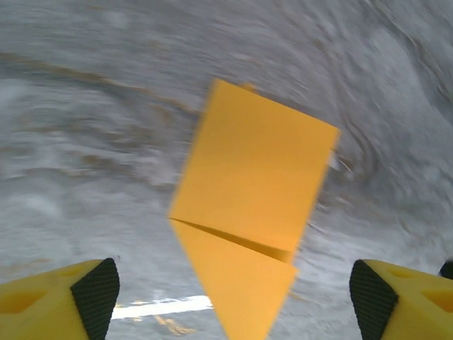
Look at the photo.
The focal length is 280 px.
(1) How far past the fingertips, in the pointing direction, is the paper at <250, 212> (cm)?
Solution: 8.8
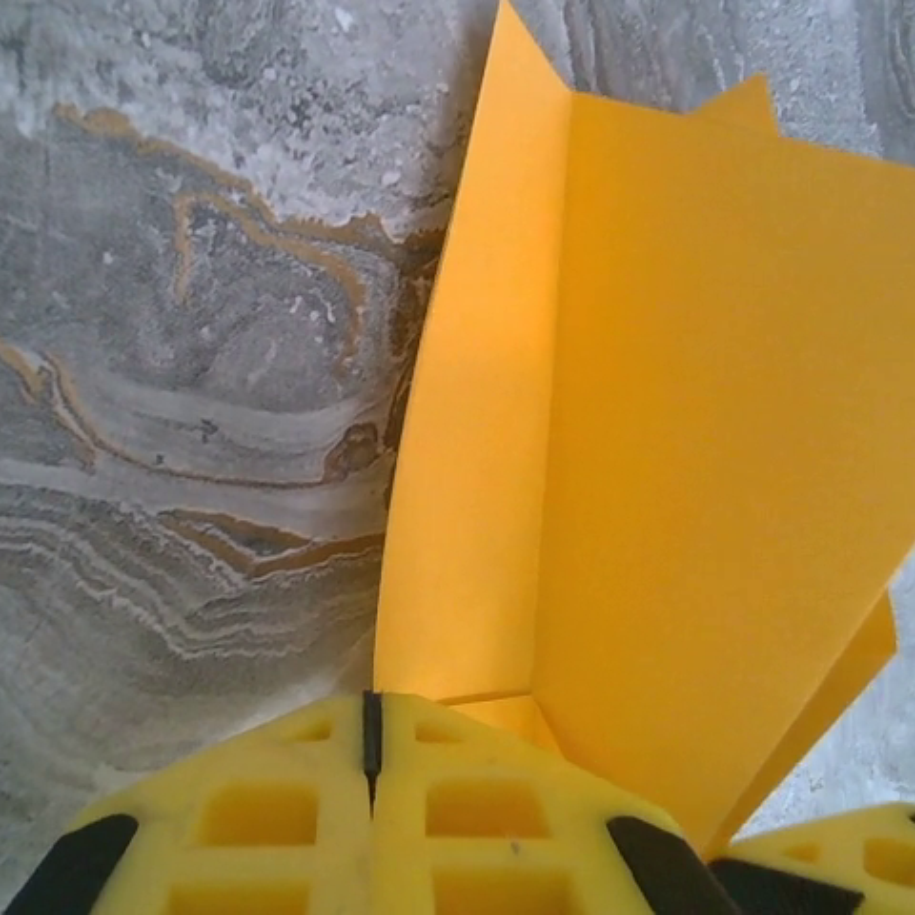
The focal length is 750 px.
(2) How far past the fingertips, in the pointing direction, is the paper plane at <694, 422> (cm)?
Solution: 3.0
